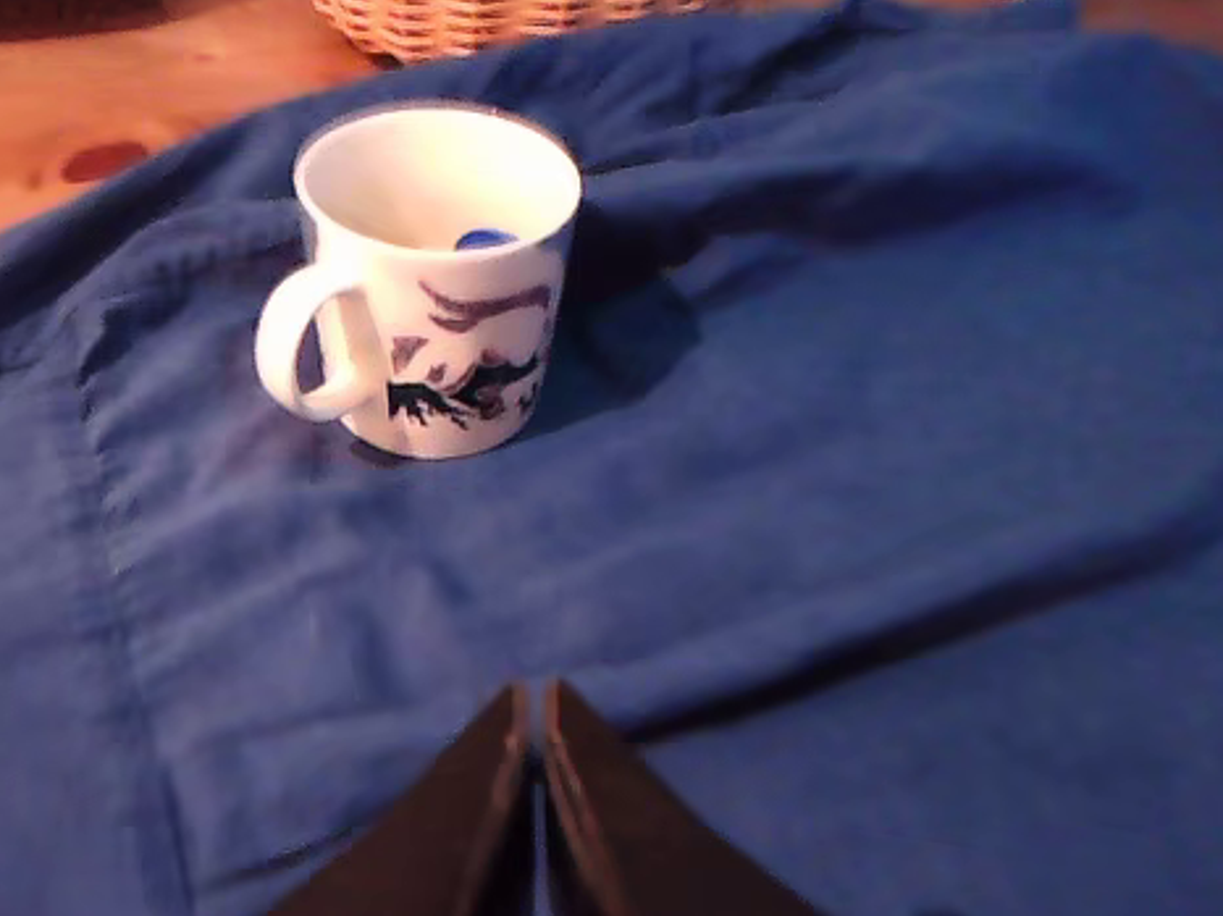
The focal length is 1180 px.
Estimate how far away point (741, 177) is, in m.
0.415
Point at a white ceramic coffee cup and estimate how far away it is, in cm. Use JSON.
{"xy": [436, 279], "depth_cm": 32.0}
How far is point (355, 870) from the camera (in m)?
0.087
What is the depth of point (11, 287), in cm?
38.8
